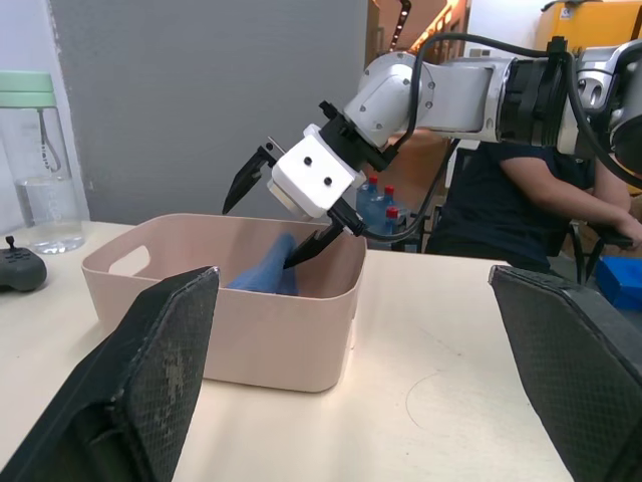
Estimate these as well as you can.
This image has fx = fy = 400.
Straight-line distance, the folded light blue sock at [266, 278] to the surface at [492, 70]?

24.0 cm

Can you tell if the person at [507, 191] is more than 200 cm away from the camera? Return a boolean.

False

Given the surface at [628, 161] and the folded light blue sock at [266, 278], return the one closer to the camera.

The surface at [628, 161]

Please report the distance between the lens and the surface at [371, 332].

40.4 cm

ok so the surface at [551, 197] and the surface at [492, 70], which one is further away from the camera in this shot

The surface at [551, 197]

